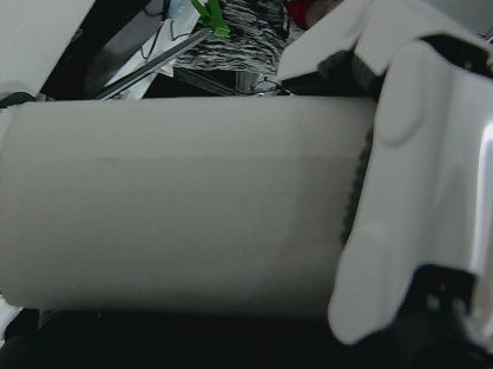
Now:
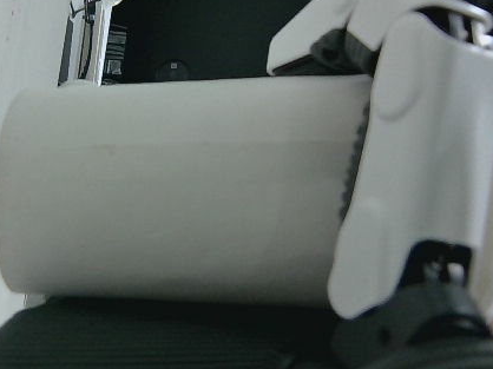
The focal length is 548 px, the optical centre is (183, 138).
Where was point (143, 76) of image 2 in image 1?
hidden
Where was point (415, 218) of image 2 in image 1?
moved
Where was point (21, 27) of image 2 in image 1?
out of view
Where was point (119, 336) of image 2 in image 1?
on the gripper
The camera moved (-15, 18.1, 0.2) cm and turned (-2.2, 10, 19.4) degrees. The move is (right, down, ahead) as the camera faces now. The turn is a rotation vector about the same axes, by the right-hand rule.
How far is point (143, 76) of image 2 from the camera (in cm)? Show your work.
Match in image 1: hidden, so can't triangulate
Estimated depth ~ 74.2 cm
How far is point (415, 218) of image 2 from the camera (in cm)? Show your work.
Match in image 1: it moved, so can't triangulate
Estimated depth ~ 9.5 cm
